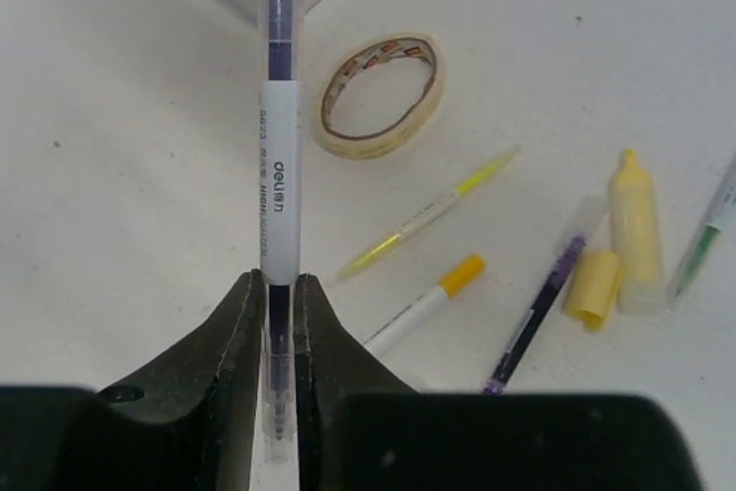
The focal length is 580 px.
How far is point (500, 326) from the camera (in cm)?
34.5
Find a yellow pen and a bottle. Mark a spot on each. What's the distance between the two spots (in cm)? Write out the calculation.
Yellow pen: at (431, 212), depth: about 37.4 cm
Bottle: at (637, 238), depth: about 33.3 cm
Gap in the image plane: about 11.1 cm
Depth gap = 37.4 - 33.3 = 4.1 cm
Total distance = sqrt(gap in the image plane^2 + depth gap^2) = sqrt(11.1^2 + 4.1^2) = 11.8 cm
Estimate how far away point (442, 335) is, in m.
0.35
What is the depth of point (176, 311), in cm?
39.4
